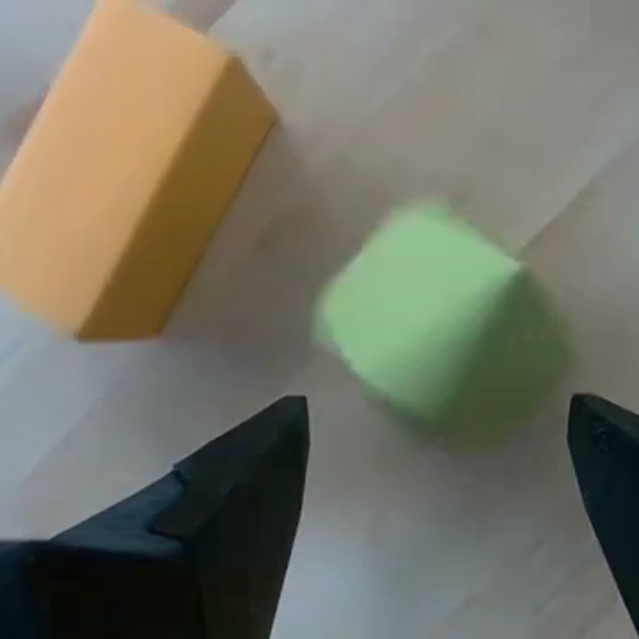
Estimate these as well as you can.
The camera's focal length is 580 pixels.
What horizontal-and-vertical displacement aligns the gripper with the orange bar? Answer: 6.2 centimetres to the left and 4.6 centimetres up
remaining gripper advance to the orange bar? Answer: 1.2 centimetres
